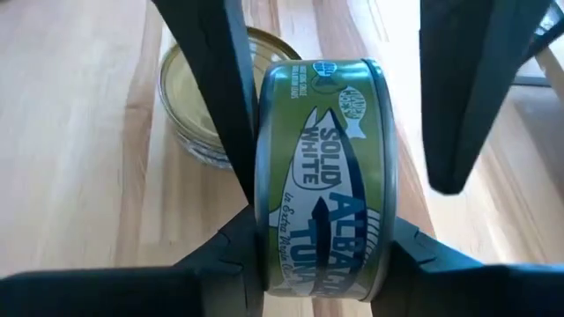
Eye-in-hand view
The estimated width of the green-labelled round tuna tin located at 326,173 is 33 millimeters.
Measured end to end, the green-labelled round tuna tin located at 326,173 is approximately 67 millimeters.
From the green-labelled round tuna tin located at 326,173 to the gold-lidded tin located at 270,51 it is 127 millimeters.
Relative to the camera, the green-labelled round tuna tin located at 326,173 sits at a depth of 66 millimeters.
